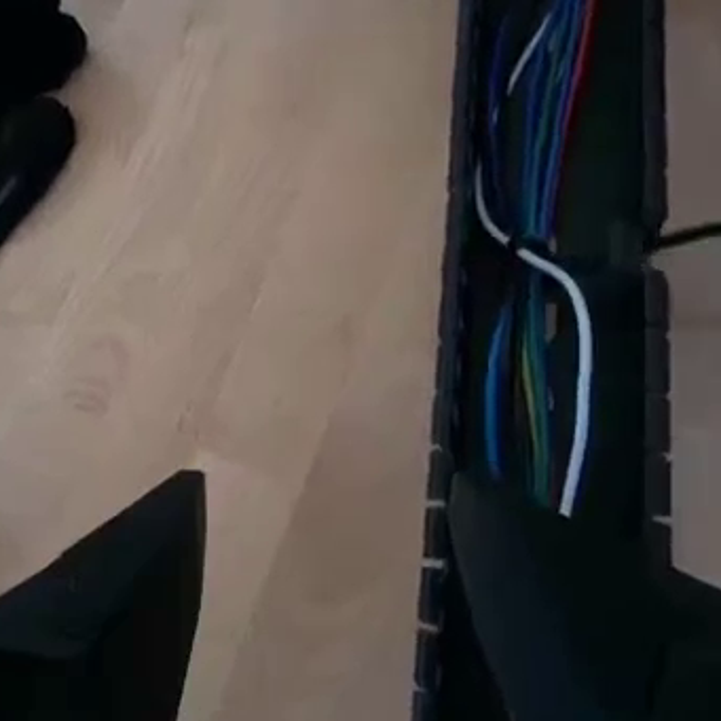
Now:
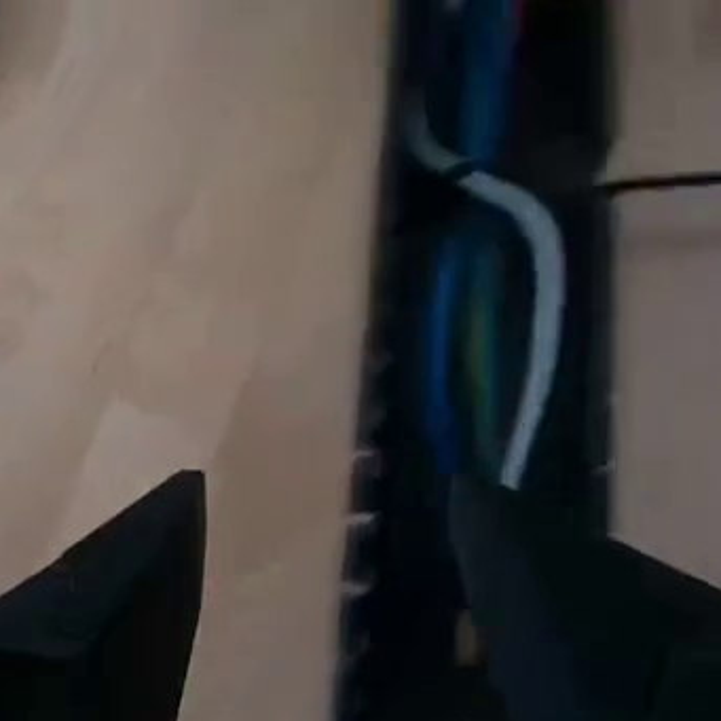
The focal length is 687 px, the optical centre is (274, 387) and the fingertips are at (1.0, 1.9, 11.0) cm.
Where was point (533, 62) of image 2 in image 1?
[585, 155]
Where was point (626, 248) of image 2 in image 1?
[675, 327]
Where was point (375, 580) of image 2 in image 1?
[443, 620]
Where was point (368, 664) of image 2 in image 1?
[442, 697]
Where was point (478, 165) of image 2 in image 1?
[535, 242]
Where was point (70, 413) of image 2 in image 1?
[159, 461]
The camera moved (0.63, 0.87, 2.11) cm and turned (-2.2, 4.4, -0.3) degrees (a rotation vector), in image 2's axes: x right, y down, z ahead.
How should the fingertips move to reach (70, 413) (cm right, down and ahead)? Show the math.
Match in image 1: (159, 461)
Lens distortion: small
Corrected for the turn = (159, 461) rotated by (2.2, -4.4, 0.3) degrees = (104, 435)
Disparity in x = 104 - 70 = 34 px
Pixels from centre = 104 - 274 = -170 px
Depth = (focal length * move right - pixels from centre * move ahead) / disparity = (687 * 0.63 - (-170) * 2.11) / 34 = (432.81 - (-358.7)) / 34 = 791.51 / 34 = 23.3 cm
Right of the camera = (x - centre x) * depth / focal length = (70 - 274) * 23.3 / 687 = -6.9 cm
Down from the camera = (y - centre y) * depth / focal length = (413 - 387) * 23.3 / 687 = 0.9 cm
From the fingertips = (right, down, depth) - fingertips = (-6.9, 0.9, 23.3) - (1.0, 1.9, 11.0) = (-7.9, -1.0, 12.3) cm
Would the fingertips close on that exact spot? no
